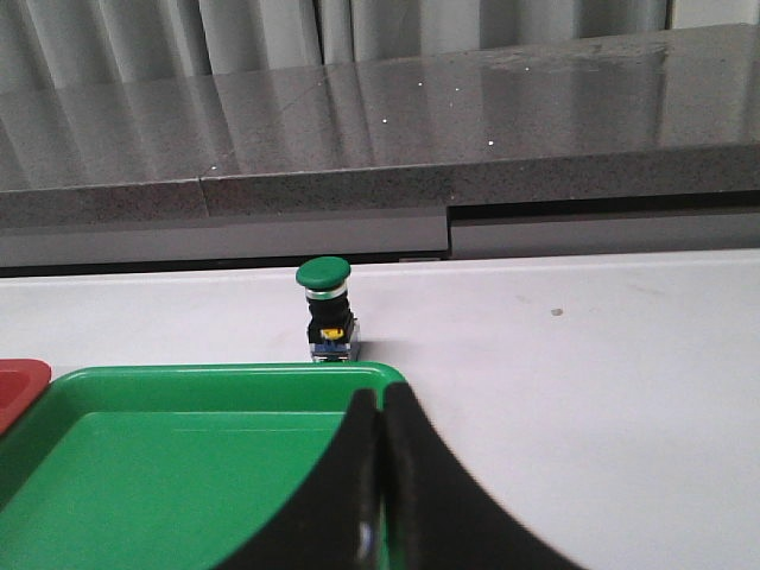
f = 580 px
Seen from the wrist camera, the green button is offset from the fingertips by 4 cm to the left.
The gripper, to aim squarely at the green tray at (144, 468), must move in the image down.
Looking down the gripper's axis, the fingertips are behind the green tray by 20 cm.
With respect to the fingers, the green tray is located on the left.
Ignoring sideways offset, the green button is ahead of the fingertips along the tool axis by 27 cm.
